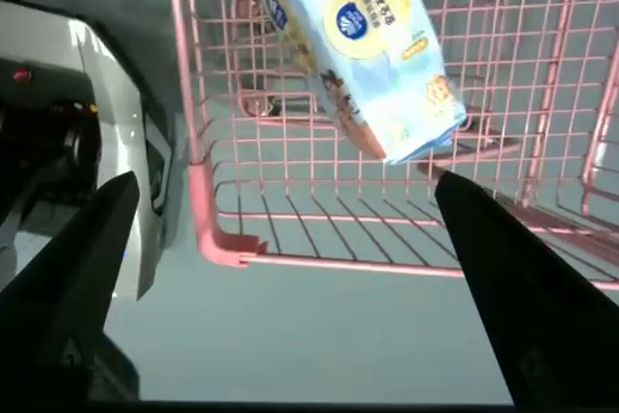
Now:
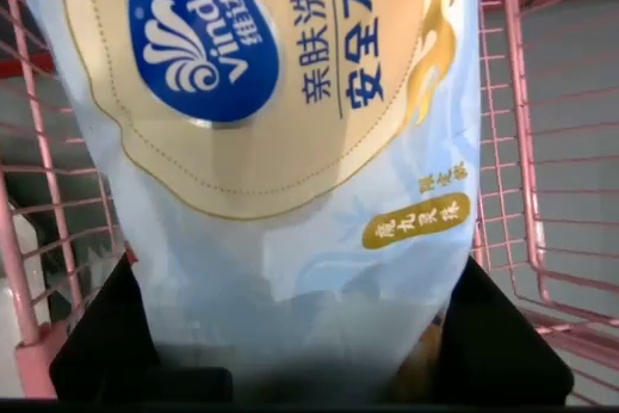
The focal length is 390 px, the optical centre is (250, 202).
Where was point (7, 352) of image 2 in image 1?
hidden
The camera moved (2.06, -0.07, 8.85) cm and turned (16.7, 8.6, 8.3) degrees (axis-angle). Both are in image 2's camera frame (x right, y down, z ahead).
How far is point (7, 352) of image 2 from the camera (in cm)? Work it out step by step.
Match in image 1: hidden, so can't triangulate
Depth by eye ≈ 64.8 cm
